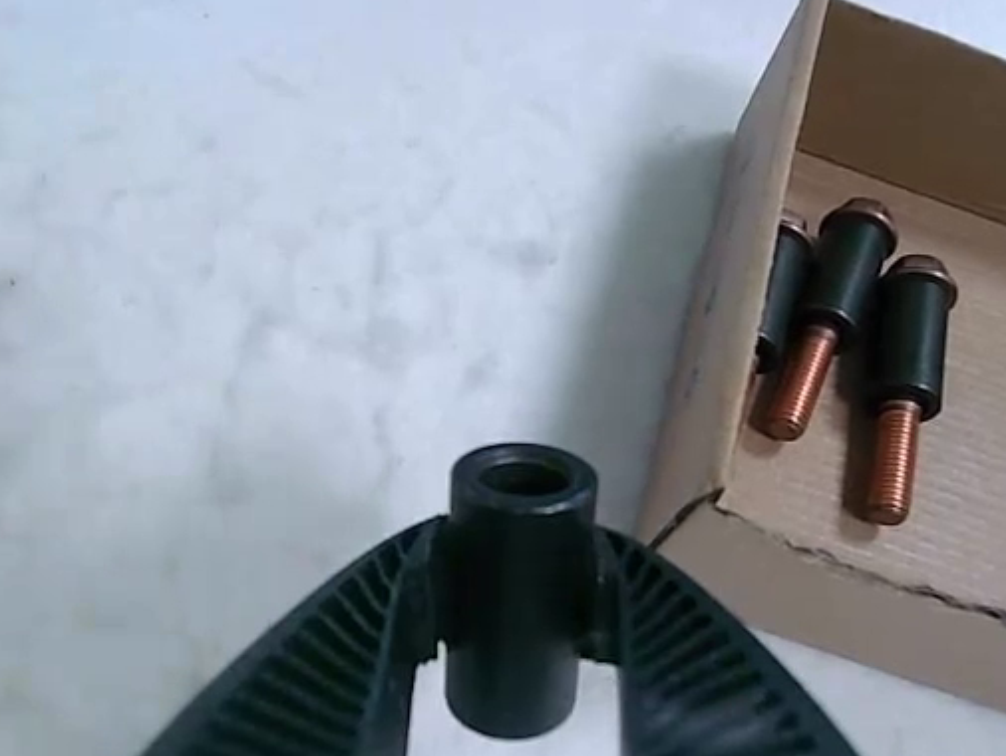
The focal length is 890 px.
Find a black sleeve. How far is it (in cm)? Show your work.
Position in the image: (523, 613)
Edges: (516, 444), (516, 739)
Span in the image = 739 − 444 = 295 px
Physical span ≈ 4.3 cm
Depth = focal length × physical span / span in the image = 890 × 4.3 / 295 = 13.0 cm
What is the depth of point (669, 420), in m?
0.203
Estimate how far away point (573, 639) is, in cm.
12.7
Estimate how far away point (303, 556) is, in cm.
18.4
